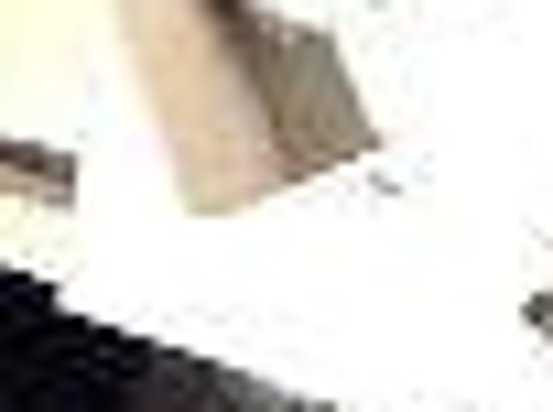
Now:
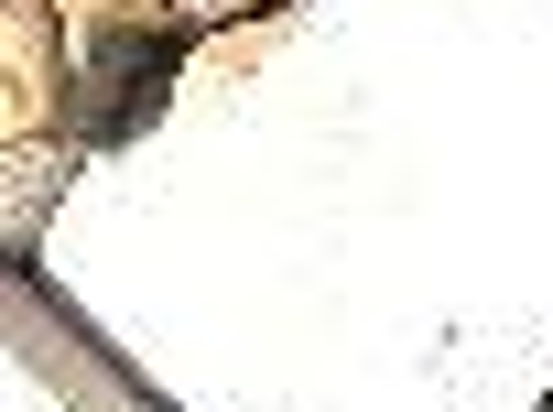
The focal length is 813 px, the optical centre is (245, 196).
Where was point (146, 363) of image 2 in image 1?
[15, 133]
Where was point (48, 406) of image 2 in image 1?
out of view
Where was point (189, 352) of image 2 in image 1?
[39, 107]
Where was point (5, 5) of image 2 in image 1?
out of view
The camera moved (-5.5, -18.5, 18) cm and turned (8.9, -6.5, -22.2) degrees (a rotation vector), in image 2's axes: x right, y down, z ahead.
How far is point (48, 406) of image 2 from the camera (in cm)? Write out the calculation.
Match in image 1: out of view, so can't triangulate
Estimated depth ≈ 70.7 cm
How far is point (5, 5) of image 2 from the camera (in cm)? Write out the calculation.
Match in image 1: out of view, so can't triangulate
Estimated depth ≈ 77.1 cm
